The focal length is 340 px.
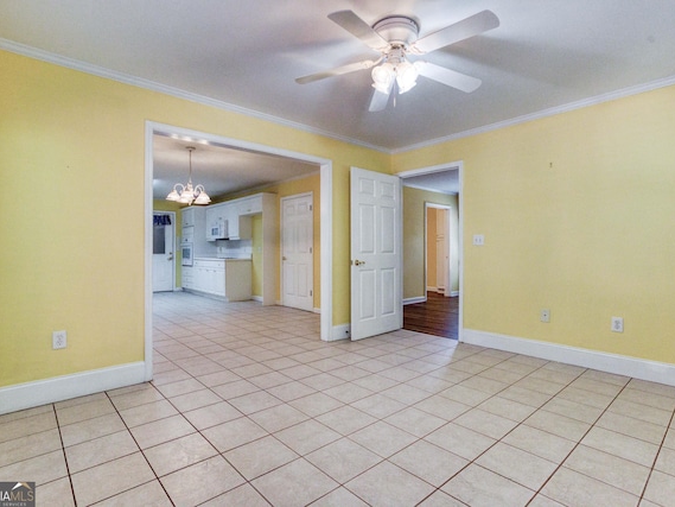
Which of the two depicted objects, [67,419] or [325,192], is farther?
[325,192]

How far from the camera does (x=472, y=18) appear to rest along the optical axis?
1.63 m

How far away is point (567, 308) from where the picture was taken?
3.27 m

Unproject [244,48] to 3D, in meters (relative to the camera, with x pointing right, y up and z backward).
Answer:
(-0.63, 1.39, -2.33)

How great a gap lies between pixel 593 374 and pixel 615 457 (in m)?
1.41

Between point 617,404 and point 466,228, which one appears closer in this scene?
point 617,404

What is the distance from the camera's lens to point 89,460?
1.76 meters

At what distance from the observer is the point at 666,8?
191cm

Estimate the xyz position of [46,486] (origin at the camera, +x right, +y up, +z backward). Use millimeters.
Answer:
(-1314, -1051, -1558)

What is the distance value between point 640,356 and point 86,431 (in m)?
4.12

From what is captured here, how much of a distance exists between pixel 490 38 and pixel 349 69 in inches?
36.8

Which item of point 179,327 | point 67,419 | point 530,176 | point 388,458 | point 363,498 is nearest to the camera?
point 363,498

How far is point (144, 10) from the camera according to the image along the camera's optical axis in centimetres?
196

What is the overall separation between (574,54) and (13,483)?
4.04 meters

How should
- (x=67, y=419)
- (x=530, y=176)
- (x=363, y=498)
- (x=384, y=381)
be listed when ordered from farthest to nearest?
(x=530, y=176)
(x=384, y=381)
(x=67, y=419)
(x=363, y=498)

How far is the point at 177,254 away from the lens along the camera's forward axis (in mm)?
9076

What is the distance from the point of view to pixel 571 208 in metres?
3.26

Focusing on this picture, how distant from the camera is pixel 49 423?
7.03ft

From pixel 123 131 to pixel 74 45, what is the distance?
60cm

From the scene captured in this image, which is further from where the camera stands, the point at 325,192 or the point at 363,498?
the point at 325,192

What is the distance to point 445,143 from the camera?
13.8ft

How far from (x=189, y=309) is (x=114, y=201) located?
4100 mm

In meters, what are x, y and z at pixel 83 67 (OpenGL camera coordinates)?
(-1.87, 1.37, -2.54)
